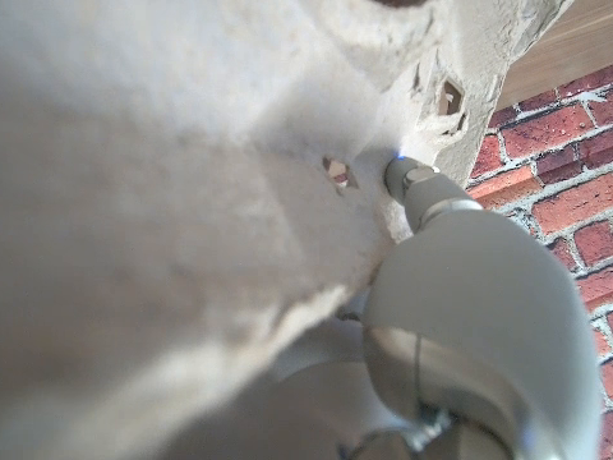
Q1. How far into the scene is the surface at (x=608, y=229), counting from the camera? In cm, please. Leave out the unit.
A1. 43.8

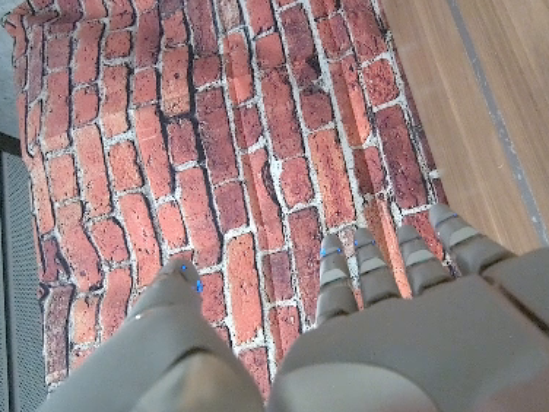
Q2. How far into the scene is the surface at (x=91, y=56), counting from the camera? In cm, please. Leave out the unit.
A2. 86.6

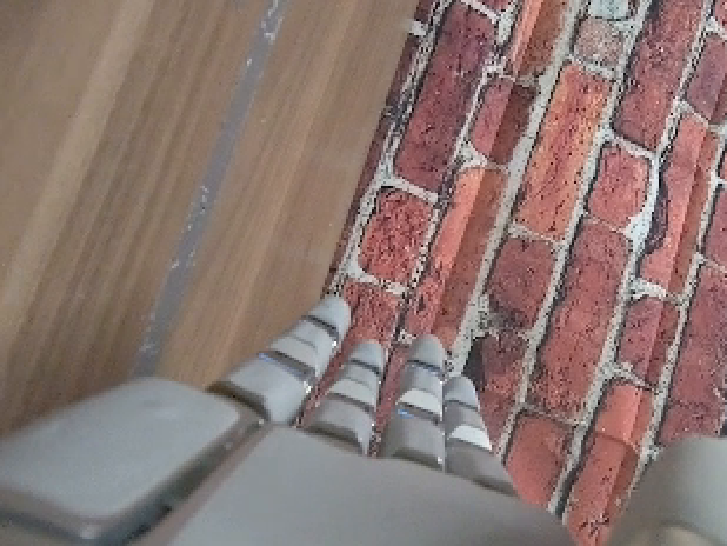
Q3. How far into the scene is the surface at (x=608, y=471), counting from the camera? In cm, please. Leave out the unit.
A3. 47.4

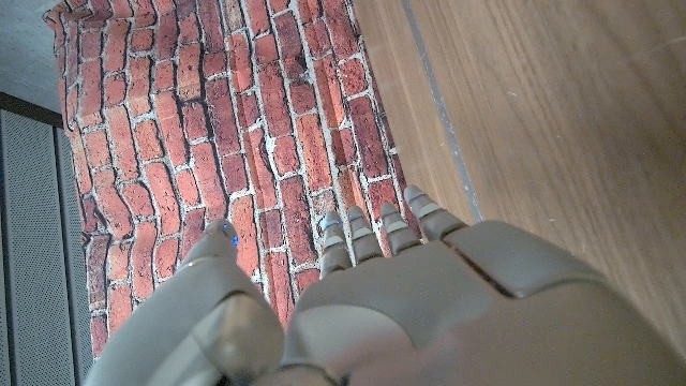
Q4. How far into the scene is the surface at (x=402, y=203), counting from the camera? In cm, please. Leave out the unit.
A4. 53.4

